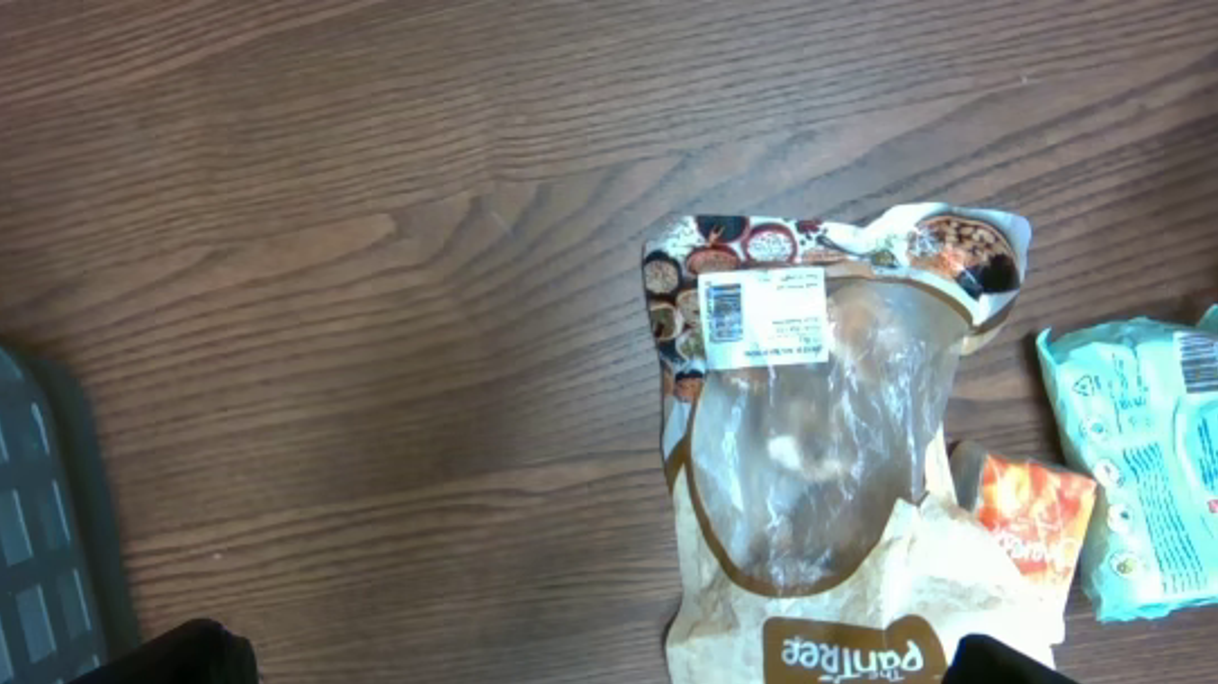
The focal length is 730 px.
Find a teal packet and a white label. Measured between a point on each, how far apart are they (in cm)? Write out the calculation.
Teal packet: pixel (1140, 374), depth ≈ 29.6 cm
White label: pixel (764, 304), depth ≈ 28.6 cm
Offset in the image plane ≈ 16.0 cm
Depth offset = 29.6 - 28.6 = 1.0 cm
Distance = √(offset in the image plane² + depth offset²) = √(16.0² + 1.0²) = 16.0 cm
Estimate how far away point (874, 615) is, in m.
0.275
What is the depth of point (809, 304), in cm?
28.1
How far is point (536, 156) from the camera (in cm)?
31.7
